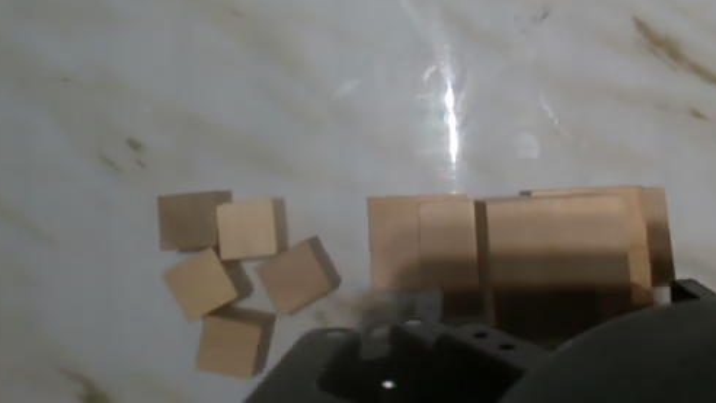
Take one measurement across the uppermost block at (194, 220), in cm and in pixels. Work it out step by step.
Actual size ≈ 2.8 cm
Endpoints: (193, 194), (197, 248)
Apparent size = √((197 - 193)² + (248 - 194)²) = 54 px
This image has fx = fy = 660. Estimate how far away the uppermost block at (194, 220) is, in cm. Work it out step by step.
Distance = focal length × actual size / apparent size = 660 × 2.8 / 54 = 34.2 cm
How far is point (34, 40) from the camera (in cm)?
37.4
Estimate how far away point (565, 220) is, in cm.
23.0
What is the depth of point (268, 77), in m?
0.376
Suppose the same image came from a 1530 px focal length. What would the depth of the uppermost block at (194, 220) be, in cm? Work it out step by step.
Distance = focal length × actual size / apparent size = 1530 × 2.8 / 54 = 79.3 cm
